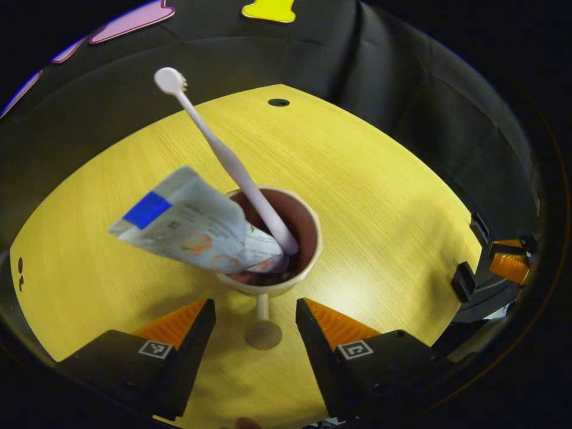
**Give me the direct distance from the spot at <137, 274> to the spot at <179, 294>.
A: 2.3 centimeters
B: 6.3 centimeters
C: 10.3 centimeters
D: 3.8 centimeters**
B

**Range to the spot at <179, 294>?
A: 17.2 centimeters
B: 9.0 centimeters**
A

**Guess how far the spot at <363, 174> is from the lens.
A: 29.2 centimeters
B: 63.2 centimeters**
A

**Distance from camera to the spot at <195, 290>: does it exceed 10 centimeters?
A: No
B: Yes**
B

